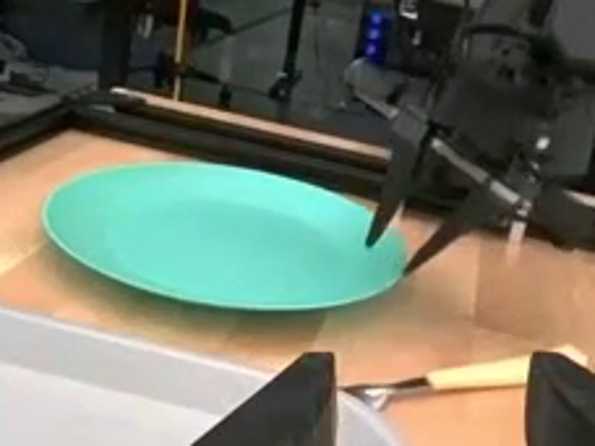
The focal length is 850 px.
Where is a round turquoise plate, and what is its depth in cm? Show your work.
Location: (220, 236)
Edge pixels: (47, 201), (401, 272)
Span in pixels = √((401 - 47)² + (272 - 201)²) = 361 px
Physical span ≈ 25.5 cm
Depth = focal length × physical span / span in pixels = 850 × 25.5 / 361 = 60.0 cm
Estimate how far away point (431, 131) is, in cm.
54.8
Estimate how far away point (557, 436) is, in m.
0.09
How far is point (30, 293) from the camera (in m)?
0.51
